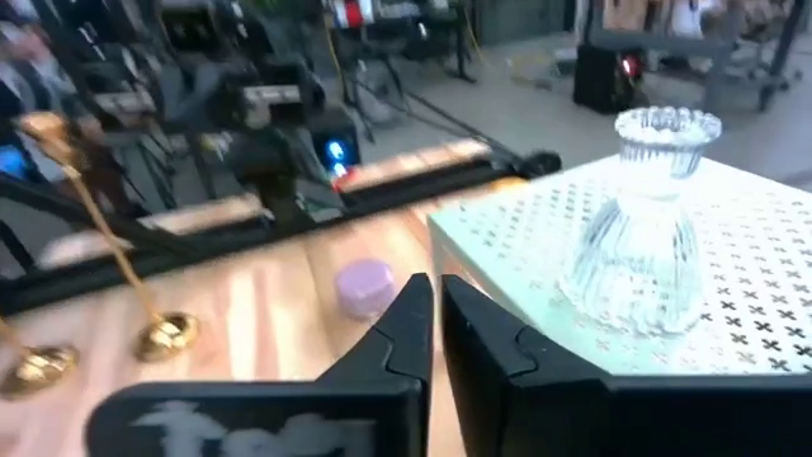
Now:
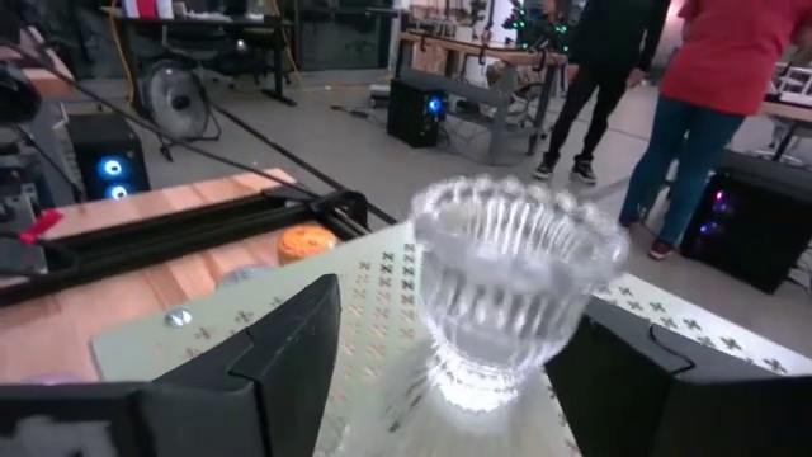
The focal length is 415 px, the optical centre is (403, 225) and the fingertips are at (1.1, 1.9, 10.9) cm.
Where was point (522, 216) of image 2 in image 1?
[671, 122]
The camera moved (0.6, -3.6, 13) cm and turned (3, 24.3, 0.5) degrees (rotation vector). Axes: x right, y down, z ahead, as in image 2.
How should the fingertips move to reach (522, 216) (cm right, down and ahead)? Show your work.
Match in image 1: (671, 122)
Lens distortion: too large to triangulate
Depth by eye ≈ 9.2 cm
Right of the camera = (x - centre x) · depth / focal length = (522 - 403) · 9.2 / 415 = 2.6 cm
Down from the camera = (y - centre y) · depth / focal length = (216 - 225) · 9.2 / 415 = -0.2 cm
From the fingertips = (right, down, depth) - fingertips = (2.6, -0.2, 9.2) - (1.1, 1.9, 10.9) = (1.5, -2.1, -1.7) cm
Between the fingers? no
